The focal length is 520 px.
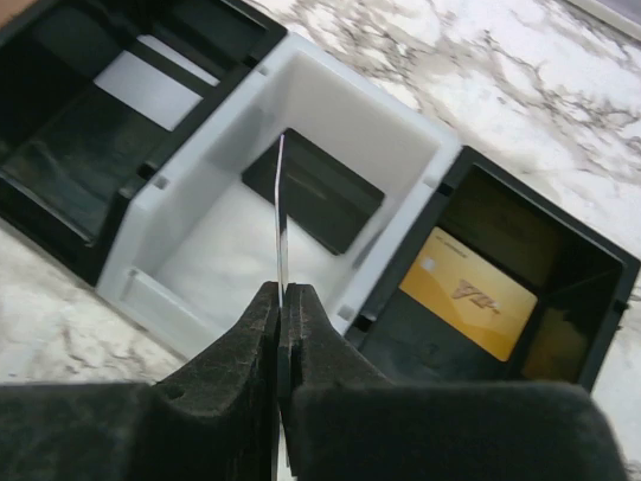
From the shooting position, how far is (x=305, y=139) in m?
0.36

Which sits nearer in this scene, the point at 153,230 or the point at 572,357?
the point at 153,230

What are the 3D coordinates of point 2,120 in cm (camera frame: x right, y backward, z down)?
(-18.8, -29.6, -7.1)

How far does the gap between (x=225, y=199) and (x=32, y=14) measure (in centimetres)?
15.0

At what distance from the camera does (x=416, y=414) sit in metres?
0.03

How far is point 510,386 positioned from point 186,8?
0.34 m

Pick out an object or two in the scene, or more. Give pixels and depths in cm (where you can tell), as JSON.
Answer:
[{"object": "pale card", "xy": [148, 87], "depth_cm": 35.5}, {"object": "gold card", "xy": [466, 293], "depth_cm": 34.4}, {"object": "black card", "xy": [314, 188], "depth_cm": 35.0}, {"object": "thin card", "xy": [281, 215]}]

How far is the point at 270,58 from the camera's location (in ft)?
0.95

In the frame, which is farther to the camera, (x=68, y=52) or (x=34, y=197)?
(x=68, y=52)

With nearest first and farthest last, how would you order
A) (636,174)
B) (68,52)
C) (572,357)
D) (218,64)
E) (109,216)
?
(109,216), (572,357), (68,52), (218,64), (636,174)

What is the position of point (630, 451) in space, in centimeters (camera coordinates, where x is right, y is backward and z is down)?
(19.9, -33.3, 13.6)

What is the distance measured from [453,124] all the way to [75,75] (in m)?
0.27

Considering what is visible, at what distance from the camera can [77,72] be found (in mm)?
328

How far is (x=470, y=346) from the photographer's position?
1.094 ft

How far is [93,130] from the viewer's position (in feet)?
1.11

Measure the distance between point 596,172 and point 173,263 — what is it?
328mm

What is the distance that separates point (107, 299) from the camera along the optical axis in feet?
0.91

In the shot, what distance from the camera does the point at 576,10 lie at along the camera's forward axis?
0.47 metres
